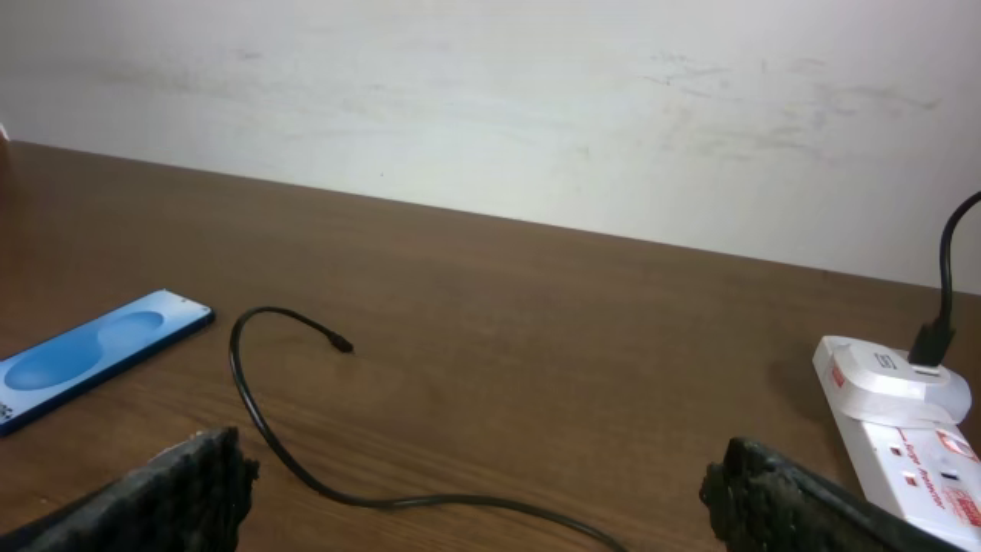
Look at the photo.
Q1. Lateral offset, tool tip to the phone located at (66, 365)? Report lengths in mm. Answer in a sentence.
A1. Laterally, the phone located at (66, 365) lies away from the gripper tips by 306 mm to the left.

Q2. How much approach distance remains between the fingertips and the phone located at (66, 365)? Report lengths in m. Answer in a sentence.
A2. Measured along the approach axis, the fingertips are short of the phone located at (66, 365) by 0.223 m.

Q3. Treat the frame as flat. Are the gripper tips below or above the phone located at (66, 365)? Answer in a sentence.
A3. In the frame, the gripper tips are below the phone located at (66, 365).

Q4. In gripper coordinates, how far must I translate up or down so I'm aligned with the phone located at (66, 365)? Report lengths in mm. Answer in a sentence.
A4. In gripper coordinates, the vertical correction needed to align with the phone located at (66, 365) is 138 mm down.

